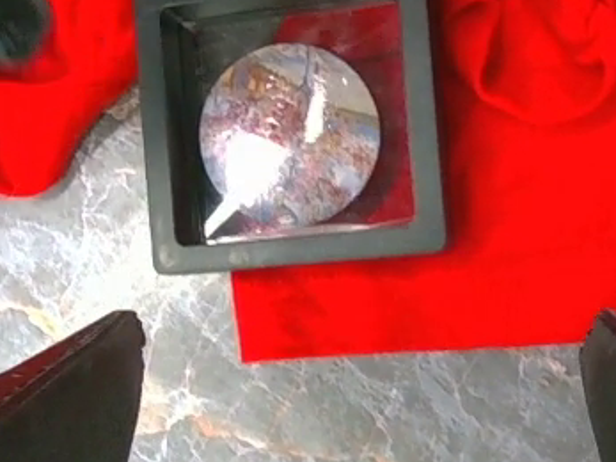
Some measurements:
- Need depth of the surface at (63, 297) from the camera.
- 21.7 cm
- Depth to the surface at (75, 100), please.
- 20.0 cm
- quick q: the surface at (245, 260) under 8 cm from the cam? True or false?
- False
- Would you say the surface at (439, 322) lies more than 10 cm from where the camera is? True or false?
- True
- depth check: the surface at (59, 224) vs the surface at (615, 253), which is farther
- The surface at (59, 224)
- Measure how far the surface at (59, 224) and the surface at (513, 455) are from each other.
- 13.7 cm
